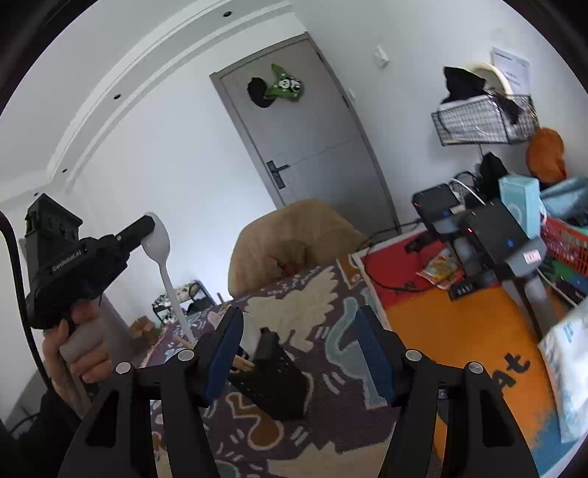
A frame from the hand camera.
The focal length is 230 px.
the patterned purple-and-cream tablecloth at pixel x=294, y=312 vs the white plastic spoon at pixel x=162, y=257 nearer	the white plastic spoon
depth reading for the spot at pixel x=175, y=128	63.5 in
the spot at pixel x=144, y=133 distance to camera	63.5 in
distance from camera to the spot at pixel x=467, y=196	13.8 in
the white plastic spoon at pixel x=162, y=257 to the patterned purple-and-cream tablecloth at pixel x=294, y=312 straight line	13.4 in
deeper object, the spot at pixel x=112, y=267 vs the spot at pixel x=367, y=77	the spot at pixel x=367, y=77
distance from camera to the spot at pixel x=302, y=379	11.3 in
